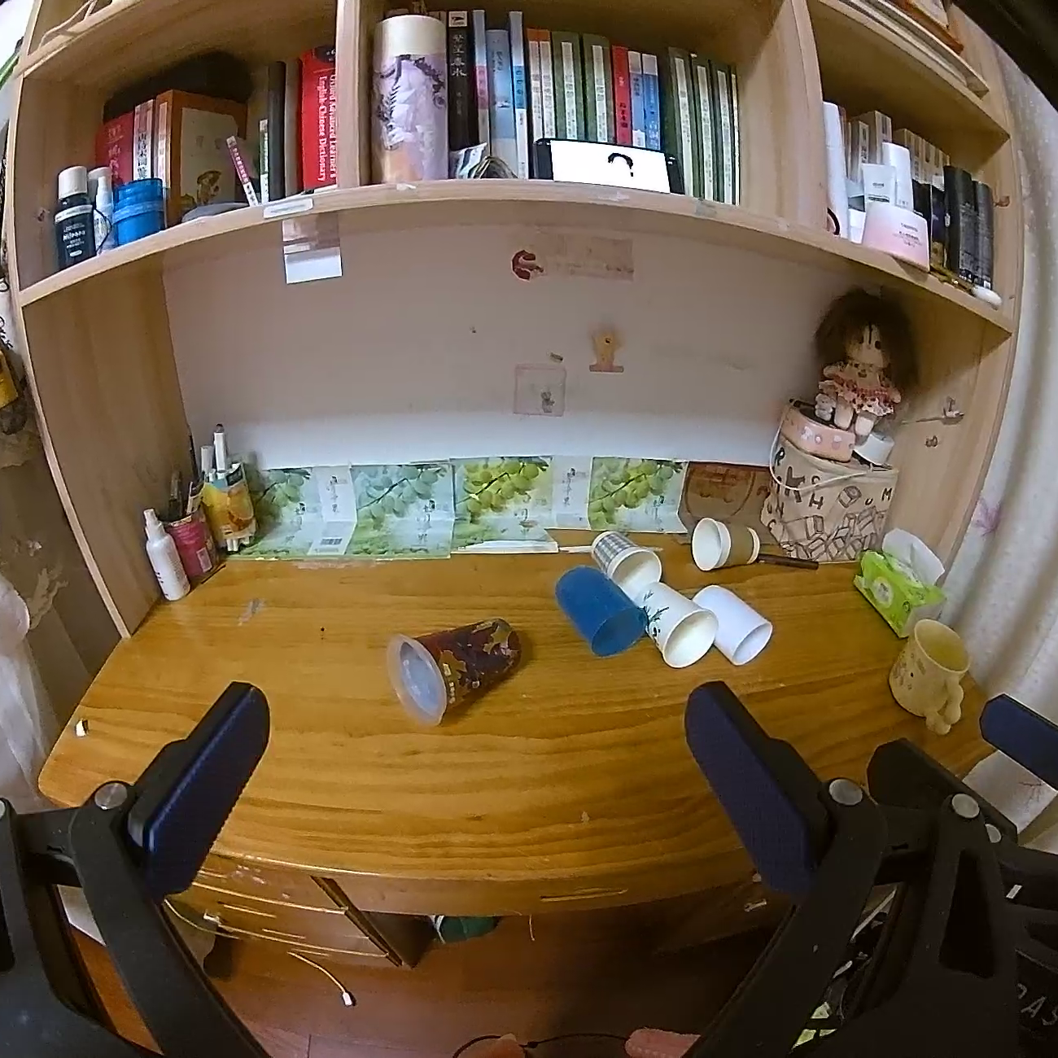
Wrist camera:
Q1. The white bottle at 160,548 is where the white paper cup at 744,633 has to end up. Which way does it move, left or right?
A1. Left.

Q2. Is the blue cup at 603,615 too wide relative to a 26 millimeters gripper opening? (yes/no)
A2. Yes.

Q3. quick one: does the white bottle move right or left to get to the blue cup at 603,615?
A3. Right.

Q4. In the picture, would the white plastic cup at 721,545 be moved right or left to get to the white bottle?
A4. Left.

